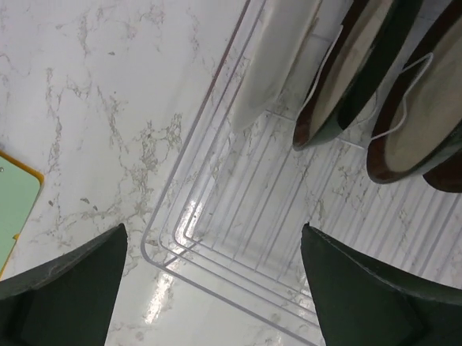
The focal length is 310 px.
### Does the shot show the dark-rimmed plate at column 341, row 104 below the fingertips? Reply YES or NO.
NO.

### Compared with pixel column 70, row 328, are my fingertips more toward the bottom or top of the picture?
Top.

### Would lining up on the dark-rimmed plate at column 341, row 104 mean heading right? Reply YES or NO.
YES.

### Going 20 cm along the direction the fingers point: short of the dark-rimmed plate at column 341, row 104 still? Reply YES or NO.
NO.

